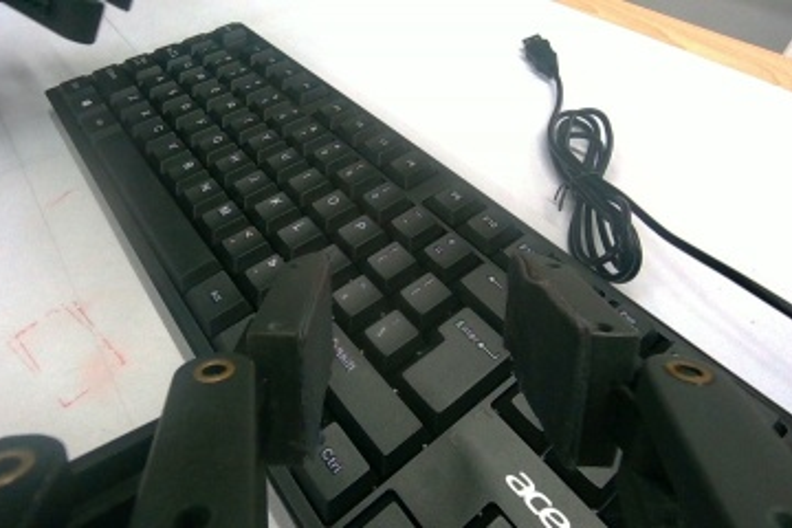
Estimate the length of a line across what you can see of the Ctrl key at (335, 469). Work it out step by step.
True size ≈ 1.7 cm
Opposite edges: (307, 491), (358, 453)
Size in the image = √((358 - 307)² + (491 - 453)²) = 64 px
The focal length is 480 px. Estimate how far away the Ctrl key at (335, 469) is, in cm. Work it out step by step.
Distance from the camera = focal length × true size / size in the image = 480 × 1.7 / 64 = 12.8 cm
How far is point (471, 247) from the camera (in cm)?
18.2
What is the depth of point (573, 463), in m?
0.077
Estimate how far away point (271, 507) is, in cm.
12.8
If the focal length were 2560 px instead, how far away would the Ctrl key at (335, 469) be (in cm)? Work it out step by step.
Distance from the camera = focal length × true size / size in the image = 2560 × 1.7 / 64 = 68.0 cm
